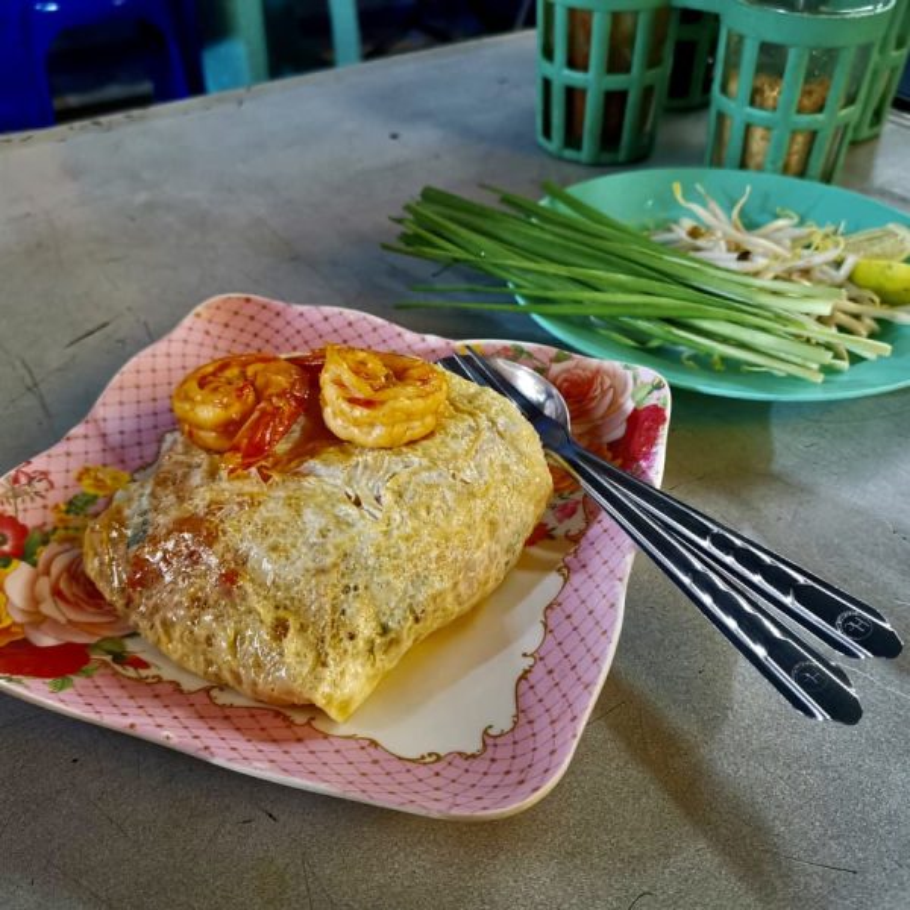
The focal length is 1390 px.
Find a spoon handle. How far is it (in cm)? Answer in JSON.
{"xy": [766, 572], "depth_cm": 44.0}
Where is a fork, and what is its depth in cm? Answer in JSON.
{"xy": [704, 563], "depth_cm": 44.5}
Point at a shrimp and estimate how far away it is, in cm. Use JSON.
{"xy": [241, 405], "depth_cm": 47.0}
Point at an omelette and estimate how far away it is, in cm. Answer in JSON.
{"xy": [320, 540], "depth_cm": 43.5}
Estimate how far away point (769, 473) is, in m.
0.54
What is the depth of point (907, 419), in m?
0.57
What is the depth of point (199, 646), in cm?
42.8
